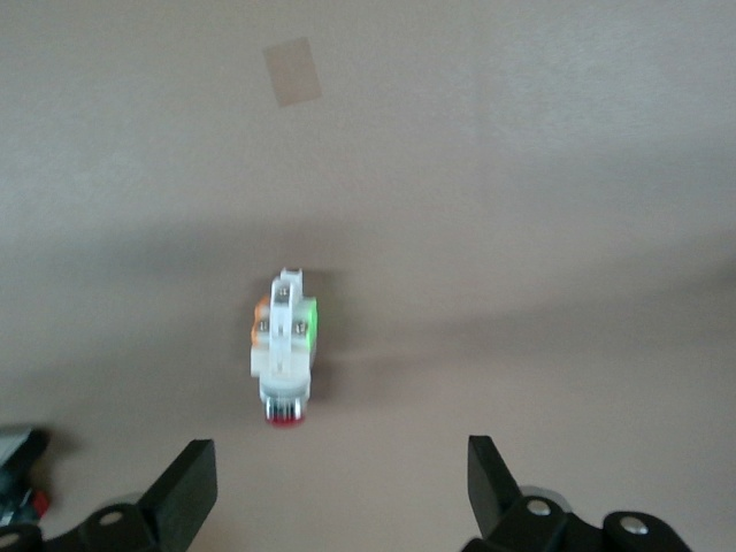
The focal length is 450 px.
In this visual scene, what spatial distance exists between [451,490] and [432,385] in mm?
77

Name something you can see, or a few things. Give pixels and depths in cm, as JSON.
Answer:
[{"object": "red button", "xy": [283, 358], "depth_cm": 22.3}]

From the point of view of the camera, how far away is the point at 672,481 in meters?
0.291

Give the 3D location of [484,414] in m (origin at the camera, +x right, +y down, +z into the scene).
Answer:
(0.070, 0.083, 0.277)

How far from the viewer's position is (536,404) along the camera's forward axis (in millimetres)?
276

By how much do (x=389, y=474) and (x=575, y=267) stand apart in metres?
0.172

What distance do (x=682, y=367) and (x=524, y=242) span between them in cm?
13.1

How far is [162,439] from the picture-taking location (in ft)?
0.907

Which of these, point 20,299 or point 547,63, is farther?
point 20,299

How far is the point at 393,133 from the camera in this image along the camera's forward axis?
236 mm

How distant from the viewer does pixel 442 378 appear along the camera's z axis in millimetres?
270

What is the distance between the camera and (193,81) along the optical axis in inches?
8.97

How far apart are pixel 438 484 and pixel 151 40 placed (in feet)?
0.998

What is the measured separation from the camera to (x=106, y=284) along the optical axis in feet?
0.827

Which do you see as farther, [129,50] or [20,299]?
[20,299]

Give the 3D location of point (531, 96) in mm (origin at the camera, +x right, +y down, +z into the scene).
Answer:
(84, -97, 233)

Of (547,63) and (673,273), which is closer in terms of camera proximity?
(547,63)

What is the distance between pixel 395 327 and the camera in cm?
26.2
